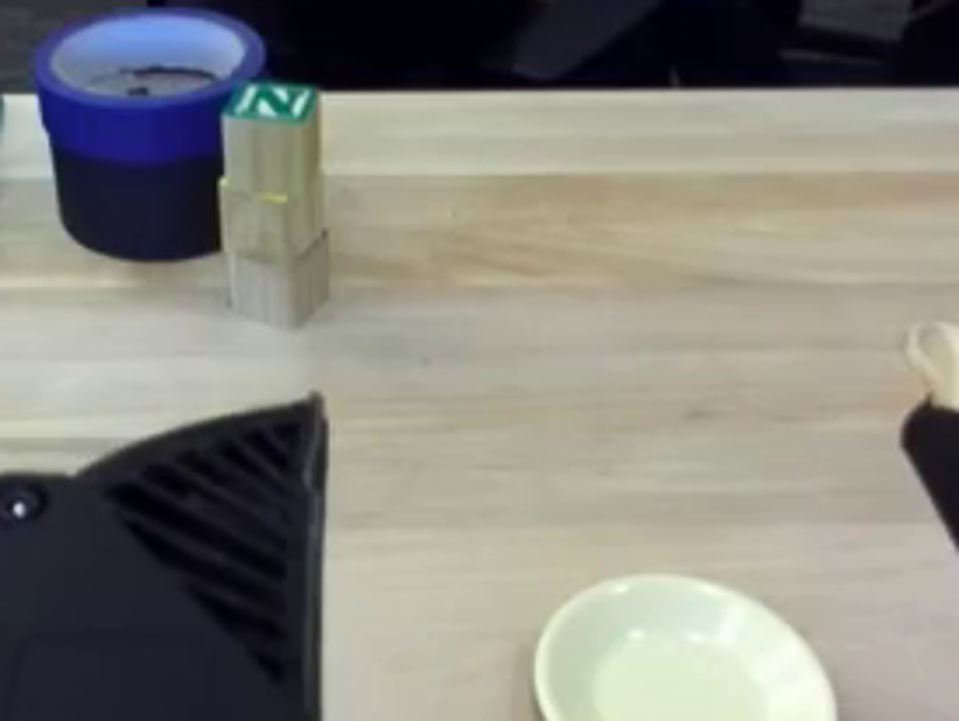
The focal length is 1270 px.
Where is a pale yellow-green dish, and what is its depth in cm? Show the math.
Position in the image: (680, 684)
Endpoints: (533, 672), (827, 680)
Span in pixels = sqrt((827 - 533)^2 + (680 - 672)^2) = 294 px
True span: about 7.9 cm
Depth = focal length * true span / span in pixels = 1270 * 7.9 / 294 = 34.1 cm
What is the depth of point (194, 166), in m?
0.51
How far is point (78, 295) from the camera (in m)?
0.52
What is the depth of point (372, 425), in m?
0.45
